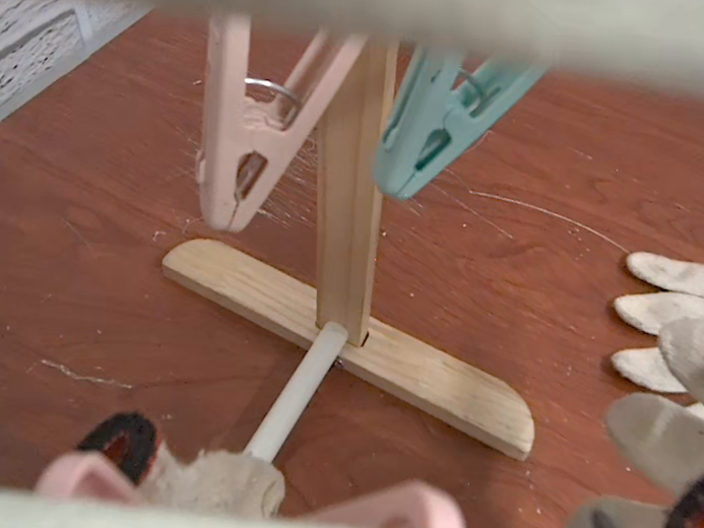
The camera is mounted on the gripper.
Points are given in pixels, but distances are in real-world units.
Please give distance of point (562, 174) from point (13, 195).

37.1 cm

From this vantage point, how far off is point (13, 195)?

43.6 cm

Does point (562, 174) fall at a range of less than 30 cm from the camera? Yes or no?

No

